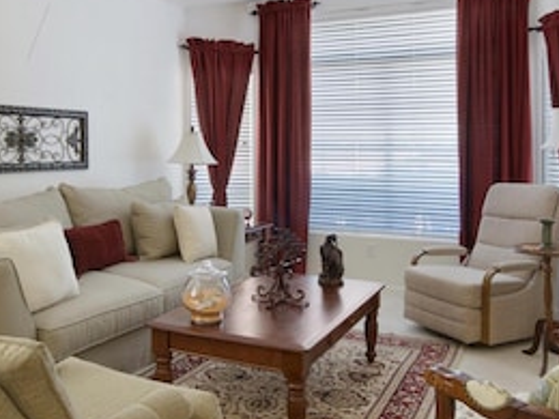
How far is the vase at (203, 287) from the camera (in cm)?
279.5
